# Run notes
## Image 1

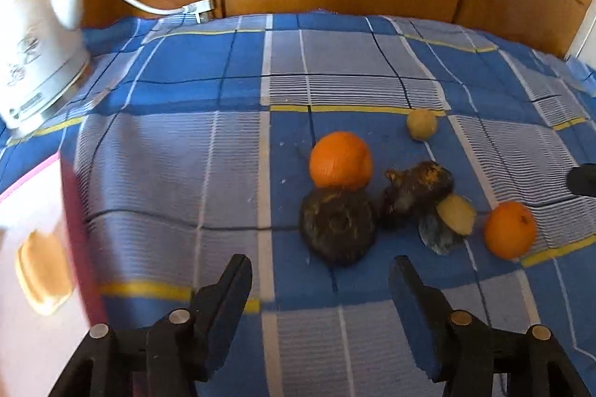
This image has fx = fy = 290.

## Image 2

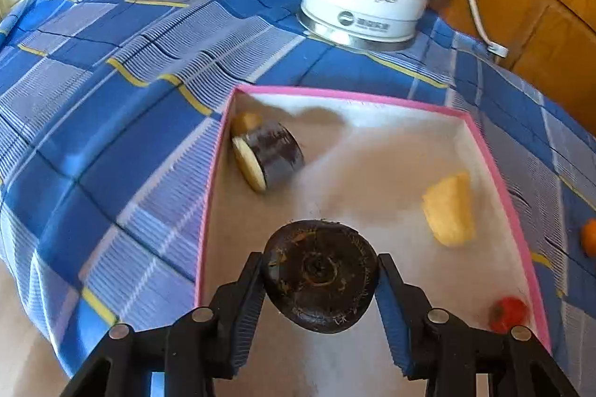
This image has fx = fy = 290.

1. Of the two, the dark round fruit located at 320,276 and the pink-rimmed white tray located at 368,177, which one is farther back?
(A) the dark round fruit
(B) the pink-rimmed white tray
B
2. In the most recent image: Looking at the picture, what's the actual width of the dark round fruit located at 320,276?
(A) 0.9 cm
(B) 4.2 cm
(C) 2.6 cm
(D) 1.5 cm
B
